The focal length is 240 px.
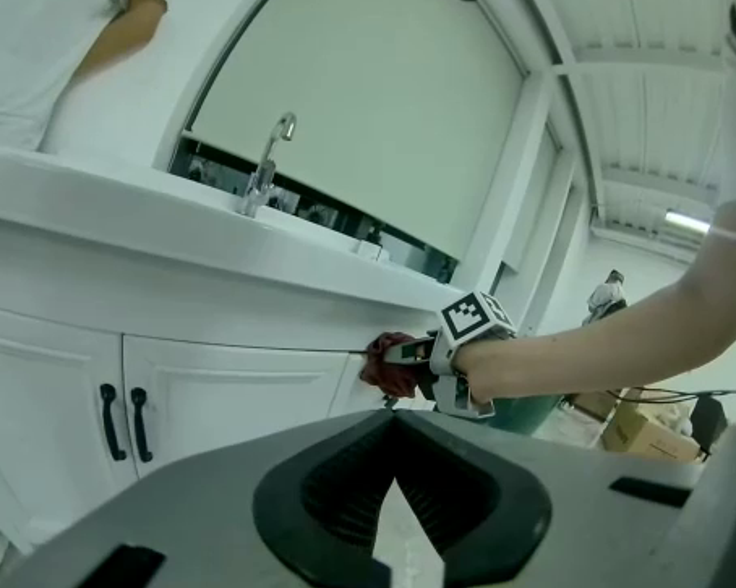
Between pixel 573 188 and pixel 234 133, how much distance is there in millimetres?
3628

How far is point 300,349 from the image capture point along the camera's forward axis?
313mm

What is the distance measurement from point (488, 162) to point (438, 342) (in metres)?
1.527

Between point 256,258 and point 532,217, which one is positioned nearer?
point 256,258

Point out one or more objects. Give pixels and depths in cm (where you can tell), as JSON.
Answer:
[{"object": "cloth", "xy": [391, 363], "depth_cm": 37.3}, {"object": "faucet", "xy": [271, 162], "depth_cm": 48.4}, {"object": "cabinet doors", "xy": [12, 386]}]

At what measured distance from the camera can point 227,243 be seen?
0.625 feet

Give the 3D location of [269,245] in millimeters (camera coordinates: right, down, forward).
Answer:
(-89, -44, 212)

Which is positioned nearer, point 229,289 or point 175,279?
point 175,279

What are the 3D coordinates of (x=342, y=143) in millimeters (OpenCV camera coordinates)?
(-102, -574, 844)

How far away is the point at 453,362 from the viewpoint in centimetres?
28.9

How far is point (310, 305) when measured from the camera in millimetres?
299

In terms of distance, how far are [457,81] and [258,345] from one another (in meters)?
1.520

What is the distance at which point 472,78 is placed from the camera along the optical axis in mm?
1040

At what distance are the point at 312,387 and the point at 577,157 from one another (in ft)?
10.412

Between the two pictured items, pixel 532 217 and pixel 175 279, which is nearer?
pixel 175 279

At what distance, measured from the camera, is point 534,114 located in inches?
48.38

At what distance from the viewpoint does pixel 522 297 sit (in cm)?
209.2

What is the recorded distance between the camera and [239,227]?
0.192 m
